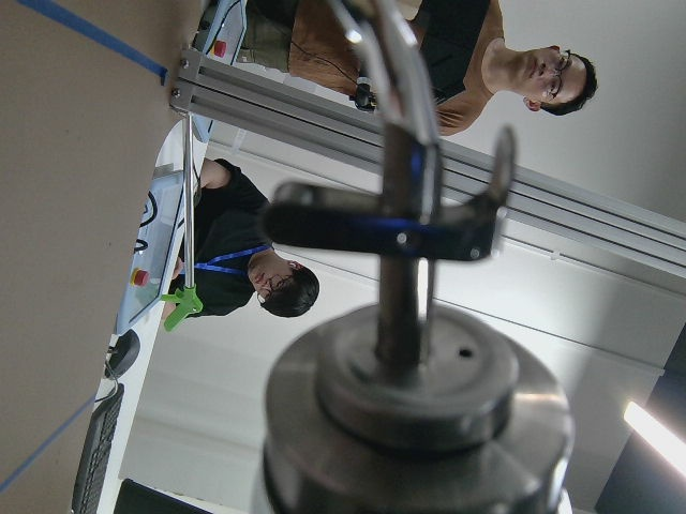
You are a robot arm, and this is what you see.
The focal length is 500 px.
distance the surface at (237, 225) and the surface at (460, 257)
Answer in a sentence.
The direct distance between the surface at (237, 225) and the surface at (460, 257) works out to 157.9 centimeters.
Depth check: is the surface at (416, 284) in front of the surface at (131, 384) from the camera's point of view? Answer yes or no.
yes
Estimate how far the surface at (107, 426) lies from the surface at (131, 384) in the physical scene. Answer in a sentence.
Measured in 3D, the distance from the surface at (131, 384) to the surface at (107, 426) is 18.5 centimeters.
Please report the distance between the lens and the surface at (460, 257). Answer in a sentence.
The z-distance from the camera to the surface at (460, 257) is 14.0 centimeters.
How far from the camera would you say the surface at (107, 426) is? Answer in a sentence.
From the viewpoint of this photo, the surface at (107, 426) is 104.5 centimeters away.
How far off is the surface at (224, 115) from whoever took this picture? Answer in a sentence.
The z-distance from the camera to the surface at (224, 115) is 54.4 centimeters.
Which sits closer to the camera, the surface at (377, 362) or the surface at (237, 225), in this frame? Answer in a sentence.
Of the two, the surface at (377, 362) and the surface at (237, 225), the one nearest the camera is the surface at (377, 362).
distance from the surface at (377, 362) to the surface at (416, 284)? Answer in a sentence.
Measured point to point, the surface at (377, 362) and the surface at (416, 284) are 2.6 centimeters apart.
